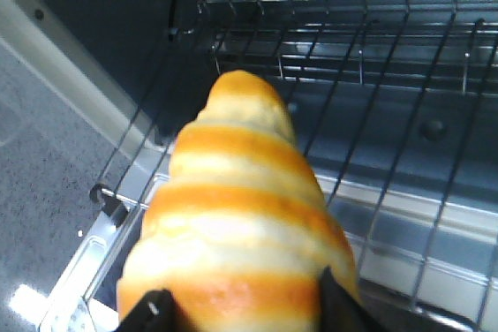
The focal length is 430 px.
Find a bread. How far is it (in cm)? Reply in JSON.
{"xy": [241, 237], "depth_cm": 10.0}
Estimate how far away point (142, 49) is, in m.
0.284
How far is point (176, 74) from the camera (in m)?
0.307
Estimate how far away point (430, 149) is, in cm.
24.9
